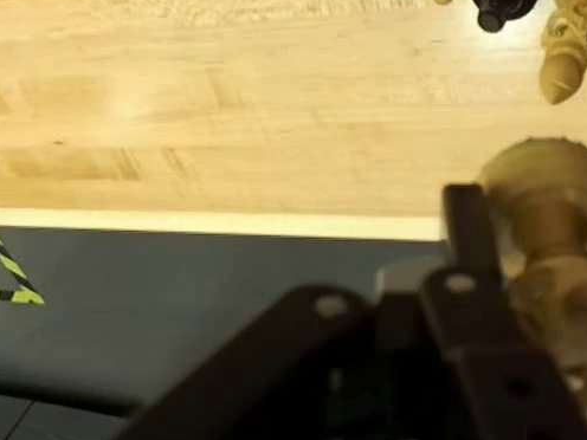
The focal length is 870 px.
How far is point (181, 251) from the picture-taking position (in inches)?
98.92

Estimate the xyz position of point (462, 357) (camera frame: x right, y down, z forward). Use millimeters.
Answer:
(20, 16, 101)

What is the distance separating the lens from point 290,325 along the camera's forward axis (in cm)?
11.6

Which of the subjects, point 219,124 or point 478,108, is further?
point 219,124

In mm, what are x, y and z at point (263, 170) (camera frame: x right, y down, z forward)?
(-17, -29, 506)

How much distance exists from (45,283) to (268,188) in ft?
8.300

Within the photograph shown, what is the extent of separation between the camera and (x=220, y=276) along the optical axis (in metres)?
2.516

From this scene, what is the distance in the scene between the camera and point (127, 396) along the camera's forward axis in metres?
3.196

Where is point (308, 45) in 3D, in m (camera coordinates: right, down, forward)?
(0.007, -0.087, 0.427)

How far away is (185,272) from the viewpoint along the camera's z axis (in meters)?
2.568

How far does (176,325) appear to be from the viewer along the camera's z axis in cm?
277.6

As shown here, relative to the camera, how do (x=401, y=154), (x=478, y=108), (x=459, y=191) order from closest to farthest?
(x=459, y=191)
(x=478, y=108)
(x=401, y=154)

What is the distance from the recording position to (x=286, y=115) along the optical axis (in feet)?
1.530

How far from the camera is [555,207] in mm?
156

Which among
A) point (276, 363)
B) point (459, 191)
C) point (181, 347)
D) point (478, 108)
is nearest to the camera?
point (276, 363)

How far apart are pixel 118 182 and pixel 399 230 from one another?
18.4 cm

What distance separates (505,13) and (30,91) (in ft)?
1.005

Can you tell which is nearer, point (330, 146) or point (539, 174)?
point (539, 174)

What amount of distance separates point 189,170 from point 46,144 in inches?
3.80

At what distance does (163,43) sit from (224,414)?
38.6 cm

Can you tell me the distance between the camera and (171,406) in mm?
102

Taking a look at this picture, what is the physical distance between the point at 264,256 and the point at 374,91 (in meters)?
1.950

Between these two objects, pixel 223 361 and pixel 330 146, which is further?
pixel 330 146
